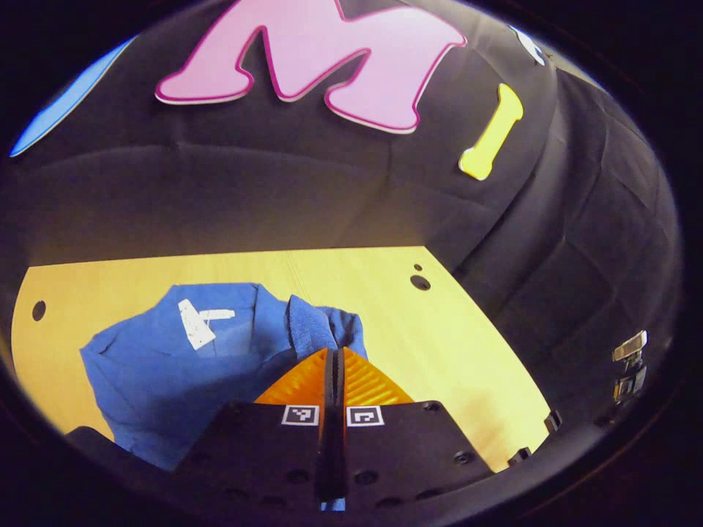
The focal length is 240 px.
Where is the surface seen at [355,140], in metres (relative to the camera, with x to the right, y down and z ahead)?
(0.008, -0.187, 0.273)

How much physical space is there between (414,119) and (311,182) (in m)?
0.180

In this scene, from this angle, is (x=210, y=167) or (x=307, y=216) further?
(x=307, y=216)

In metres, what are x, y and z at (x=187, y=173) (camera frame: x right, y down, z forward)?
(-0.189, -0.123, 0.206)

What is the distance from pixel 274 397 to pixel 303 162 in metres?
0.289

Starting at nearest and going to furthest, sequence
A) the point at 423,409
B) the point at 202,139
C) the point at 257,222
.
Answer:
the point at 423,409, the point at 202,139, the point at 257,222

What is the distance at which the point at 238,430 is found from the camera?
50 millimetres

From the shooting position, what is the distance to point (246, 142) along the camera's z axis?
0.214 meters

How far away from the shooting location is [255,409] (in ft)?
0.209

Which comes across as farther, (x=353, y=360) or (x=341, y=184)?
(x=341, y=184)

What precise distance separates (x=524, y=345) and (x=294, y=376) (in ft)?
3.114

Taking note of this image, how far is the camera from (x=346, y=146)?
278 millimetres

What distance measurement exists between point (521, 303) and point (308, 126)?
89.8 cm

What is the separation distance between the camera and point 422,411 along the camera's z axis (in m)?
0.065

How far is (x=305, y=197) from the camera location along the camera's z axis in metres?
0.322

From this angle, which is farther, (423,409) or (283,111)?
(283,111)

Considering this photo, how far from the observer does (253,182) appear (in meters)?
0.264

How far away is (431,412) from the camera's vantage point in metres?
0.064

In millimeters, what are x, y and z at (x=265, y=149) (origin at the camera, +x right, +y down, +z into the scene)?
(-99, -155, 234)

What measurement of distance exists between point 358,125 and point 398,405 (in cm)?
31.7

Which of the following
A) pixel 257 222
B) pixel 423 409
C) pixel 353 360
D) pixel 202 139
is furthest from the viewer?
pixel 257 222

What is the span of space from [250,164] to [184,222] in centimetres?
13.2

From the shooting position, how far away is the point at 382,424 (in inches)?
2.35
